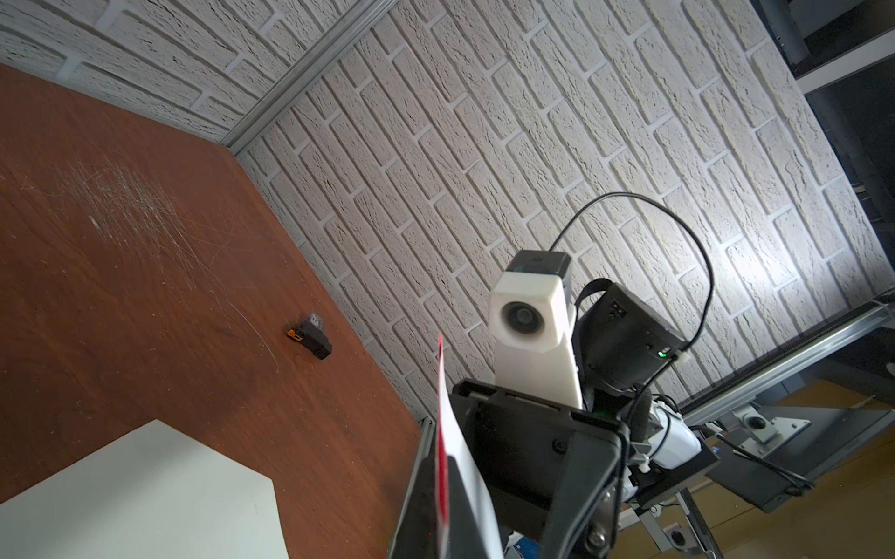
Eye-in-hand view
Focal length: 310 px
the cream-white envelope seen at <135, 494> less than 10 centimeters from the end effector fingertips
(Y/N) N
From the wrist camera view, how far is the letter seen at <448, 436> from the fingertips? My estimate: 0.5 inches.
